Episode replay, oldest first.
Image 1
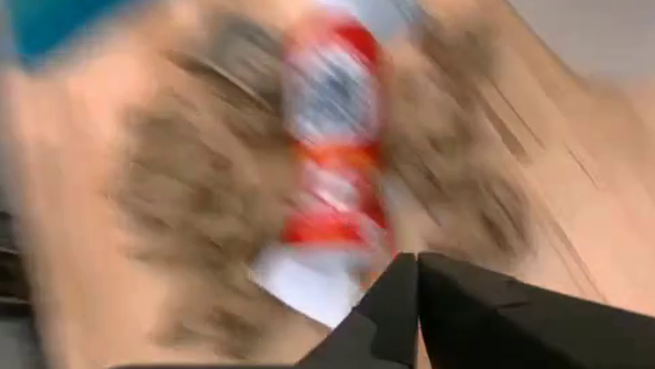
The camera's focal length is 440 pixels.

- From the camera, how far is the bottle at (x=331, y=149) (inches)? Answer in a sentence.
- The estimated depth of the bottle at (x=331, y=149) from the camera is 10.4 inches.
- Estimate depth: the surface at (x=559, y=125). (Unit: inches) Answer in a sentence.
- The scene depth at the surface at (x=559, y=125) is 11.5 inches.
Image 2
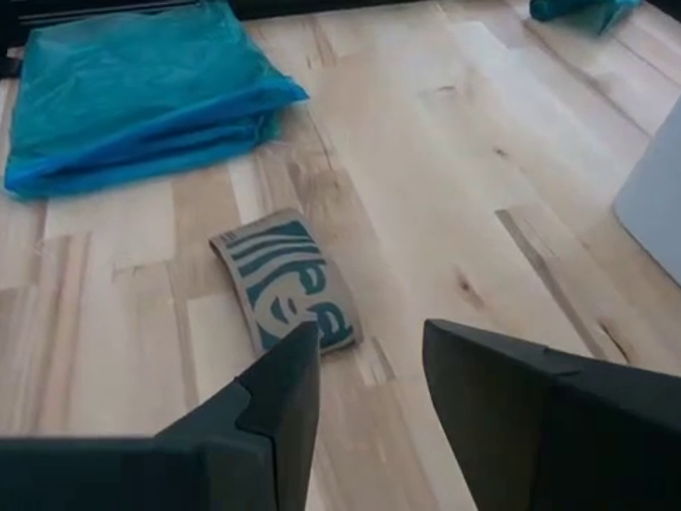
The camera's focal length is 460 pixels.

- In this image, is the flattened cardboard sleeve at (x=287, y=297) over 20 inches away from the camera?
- Nope.
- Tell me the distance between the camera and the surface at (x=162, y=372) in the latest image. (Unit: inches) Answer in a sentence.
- Along the camera's viewing axis, the surface at (x=162, y=372) in the latest image is 9.8 inches out.
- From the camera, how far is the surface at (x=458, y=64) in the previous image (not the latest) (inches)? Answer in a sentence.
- The distance between the lens and the surface at (x=458, y=64) in the previous image (not the latest) is 12.8 inches.
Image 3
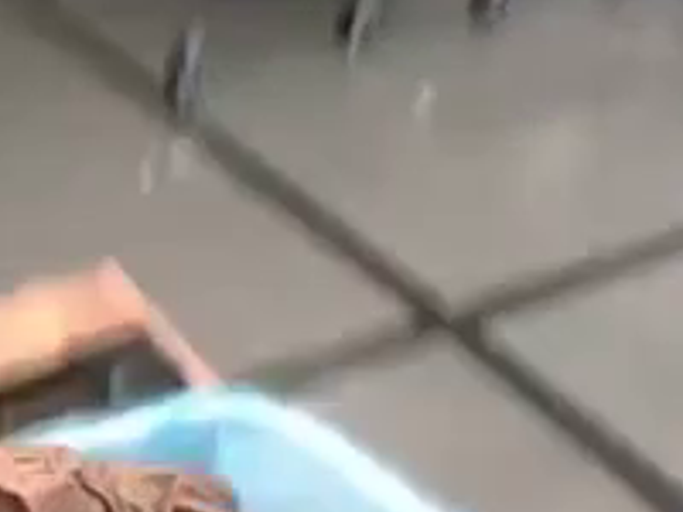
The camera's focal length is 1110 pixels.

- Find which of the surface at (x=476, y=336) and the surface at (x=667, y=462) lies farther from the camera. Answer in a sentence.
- Between the surface at (x=476, y=336) and the surface at (x=667, y=462), the one lying at greater depth is the surface at (x=476, y=336).
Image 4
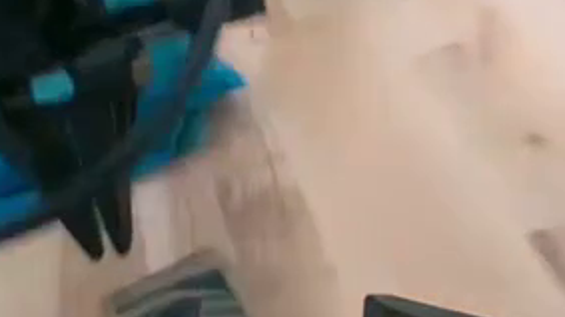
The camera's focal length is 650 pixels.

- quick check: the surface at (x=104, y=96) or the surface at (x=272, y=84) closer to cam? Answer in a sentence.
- The surface at (x=104, y=96) and the surface at (x=272, y=84) differ in depth, and the closer of them is the surface at (x=104, y=96).
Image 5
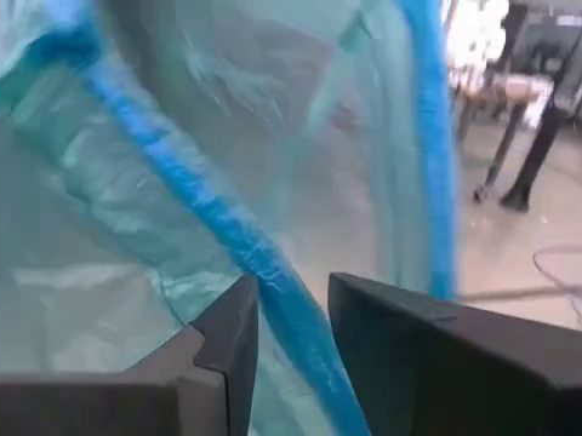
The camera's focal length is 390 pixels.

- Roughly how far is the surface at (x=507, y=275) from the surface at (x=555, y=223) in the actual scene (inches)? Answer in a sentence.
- The straight-line distance between the surface at (x=507, y=275) and the surface at (x=555, y=223) is 49.7 inches.
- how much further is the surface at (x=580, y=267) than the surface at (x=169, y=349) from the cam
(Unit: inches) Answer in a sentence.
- The distance from the camera to the surface at (x=580, y=267) minus the distance to the surface at (x=169, y=349) comes out to 116.3 inches.
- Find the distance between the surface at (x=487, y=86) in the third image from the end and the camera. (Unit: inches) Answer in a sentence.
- Measured from the camera, the surface at (x=487, y=86) in the third image from the end is 119.8 inches away.
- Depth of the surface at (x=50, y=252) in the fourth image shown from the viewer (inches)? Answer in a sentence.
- The camera sees the surface at (x=50, y=252) in the fourth image shown at a depth of 12.9 inches.
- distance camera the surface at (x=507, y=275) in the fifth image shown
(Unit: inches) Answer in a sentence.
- Looking through the camera, the surface at (x=507, y=275) in the fifth image shown is about 109.7 inches away.
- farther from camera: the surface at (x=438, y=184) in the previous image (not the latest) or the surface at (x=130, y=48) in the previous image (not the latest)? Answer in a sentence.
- Of the surface at (x=438, y=184) in the previous image (not the latest) and the surface at (x=130, y=48) in the previous image (not the latest), the one farther from the camera is the surface at (x=438, y=184) in the previous image (not the latest).
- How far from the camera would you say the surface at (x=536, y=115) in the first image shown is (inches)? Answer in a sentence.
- The surface at (x=536, y=115) in the first image shown sits 11.7 inches from the camera.
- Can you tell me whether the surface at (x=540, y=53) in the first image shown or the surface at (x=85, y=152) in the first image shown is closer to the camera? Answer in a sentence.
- Of the surface at (x=85, y=152) in the first image shown and the surface at (x=540, y=53) in the first image shown, the one nearer the lens is the surface at (x=540, y=53) in the first image shown.
